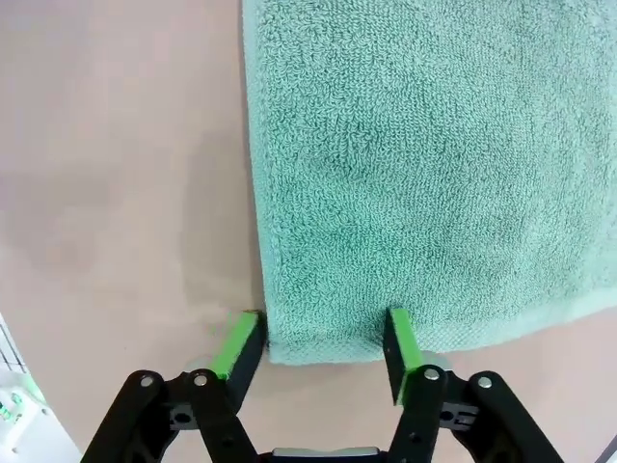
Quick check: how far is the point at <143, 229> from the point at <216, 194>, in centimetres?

3.4

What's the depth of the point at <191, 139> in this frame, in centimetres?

11.7

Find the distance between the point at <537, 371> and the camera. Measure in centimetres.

18.2

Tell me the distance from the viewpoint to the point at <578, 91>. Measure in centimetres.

11.8

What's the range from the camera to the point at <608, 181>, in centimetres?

13.6

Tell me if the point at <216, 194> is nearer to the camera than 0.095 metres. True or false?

false

